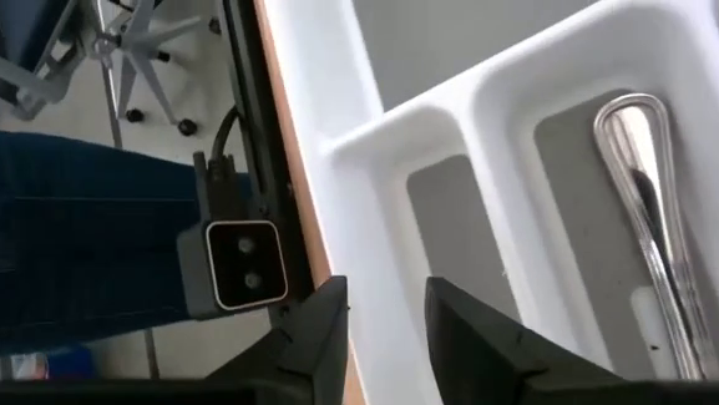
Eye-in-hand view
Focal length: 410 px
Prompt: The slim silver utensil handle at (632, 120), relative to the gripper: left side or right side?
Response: right

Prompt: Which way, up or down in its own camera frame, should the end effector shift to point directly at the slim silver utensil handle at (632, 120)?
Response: up

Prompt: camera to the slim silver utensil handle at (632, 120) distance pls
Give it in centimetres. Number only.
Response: 13.0

